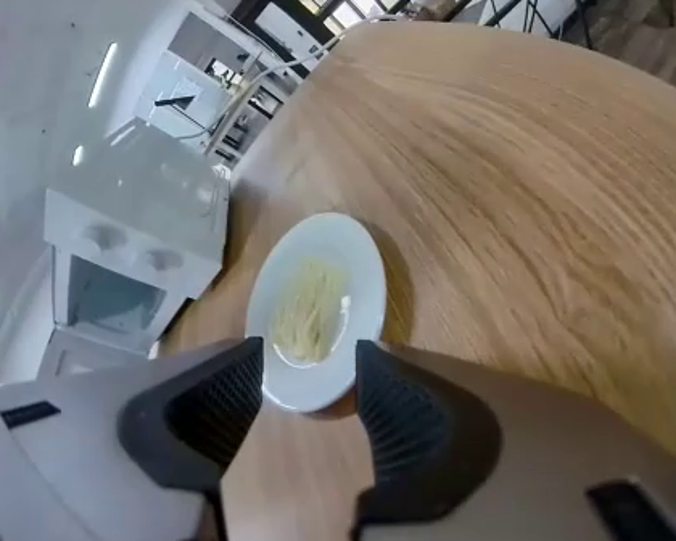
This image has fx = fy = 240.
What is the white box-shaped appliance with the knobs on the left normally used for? It looks like a small oven, which is normally used for baking or heating food.
i need the depth for the surface at [456, 335] 0.119 m
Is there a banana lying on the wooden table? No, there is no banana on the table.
The plate located at [316, 311] is how far from the camera? 0.181 m
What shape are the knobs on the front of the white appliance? Round
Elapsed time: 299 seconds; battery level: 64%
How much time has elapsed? 299 seconds
How far is the surface at [428, 322] from where the picture was taken? 0.131 m
